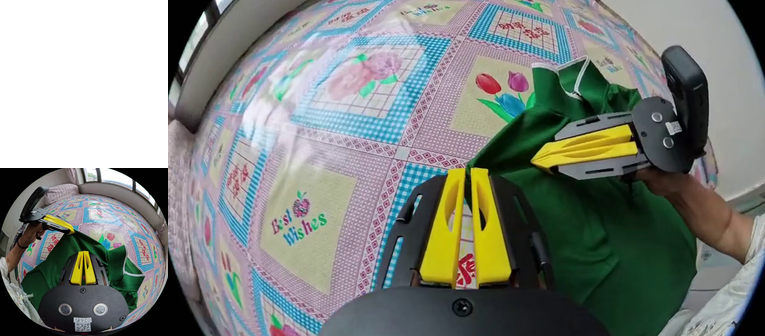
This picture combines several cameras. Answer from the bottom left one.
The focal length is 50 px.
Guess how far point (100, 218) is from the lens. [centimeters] Close to 28.0 cm.
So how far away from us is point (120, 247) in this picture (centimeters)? About 15.5 cm.
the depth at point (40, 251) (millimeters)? About 241 mm from the camera.
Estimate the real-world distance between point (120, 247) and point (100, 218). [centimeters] Roughly 25.2 cm.
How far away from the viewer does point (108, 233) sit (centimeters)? I'd estimate 22.8 cm.
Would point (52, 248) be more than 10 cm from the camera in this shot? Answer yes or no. yes
